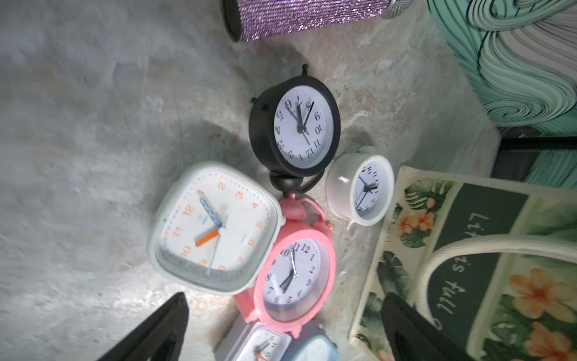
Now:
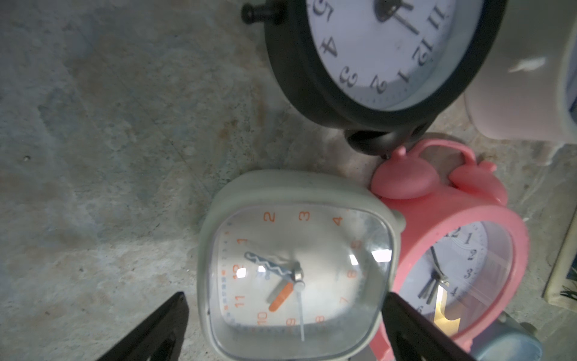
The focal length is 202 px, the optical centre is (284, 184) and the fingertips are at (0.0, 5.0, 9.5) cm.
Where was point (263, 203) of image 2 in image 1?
[223, 176]
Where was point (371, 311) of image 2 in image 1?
[253, 268]
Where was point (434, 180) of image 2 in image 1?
[303, 214]
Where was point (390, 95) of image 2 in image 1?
[294, 161]
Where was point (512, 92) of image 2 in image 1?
[339, 189]
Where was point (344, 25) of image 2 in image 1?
[285, 125]
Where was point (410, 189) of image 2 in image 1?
[292, 213]
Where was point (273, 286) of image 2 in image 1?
[204, 229]
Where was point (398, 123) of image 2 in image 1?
[297, 172]
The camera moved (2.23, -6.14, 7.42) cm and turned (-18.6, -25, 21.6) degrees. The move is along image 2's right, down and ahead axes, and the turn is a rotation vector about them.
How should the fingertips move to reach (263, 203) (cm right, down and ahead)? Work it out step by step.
Same point in image 1: (223, 176)
Lens distortion: small
Corrected for the turn = (223, 176) rotated by (18.6, 25, -21.6) degrees = (300, 116)
Parallax in y = 116 - 203 = -87 px
Pixels from centre = 116 - 184 = -68 px
Depth = (focal length · move down - pixels from centre · move ahead) / parallax = (202 · (-6.14) - (-68) · 7.42) / (-87) = (-1240.28 - (-504.56)) / (-87) = -735.72 / (-87) = 8.5 cm
Right of the camera = (x - centre x) · depth / focal length = (263 - 284) · 8.5 / 202 = -0.9 cm
Down from the camera = (y - centre y) · depth / focal length = (203 - 184) · 8.5 / 202 = 0.8 cm
From the fingertips = (right, down, depth) - fingertips = (-0.9, 0.8, 8.5) - (0.0, 5.0, 9.5) = (-0.9, -4.2, -1.0) cm
Would the fingertips close on that exact spot? no
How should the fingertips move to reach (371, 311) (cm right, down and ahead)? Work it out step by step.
Same point in image 1: (253, 268)
Lens distortion: small
Corrected for the turn = (253, 268) rotated by (18.6, 25, -21.6) degrees = (361, 190)
Parallax in y = 190 - 311 = -121 px
Pixels from centre = 190 - 184 = 6 px
Depth = (focal length · move down - pixels from centre · move ahead) / parallax = (202 · (-6.14) - 6 · 7.42) / (-121) = (-1240.28 - 44.52) / (-121) = -1284.8 / (-121) = 10.6 cm
Right of the camera ≈ 4.6 cm
Down from the camera ≈ 6.2 cm
From the fingertips = (right, down, depth) - fingertips = (4.6, 6.2, 10.6) - (0.0, 5.0, 9.5) = (4.6, 1.2, 1.1) cm
Would the fingertips close on that exact spot? maybe
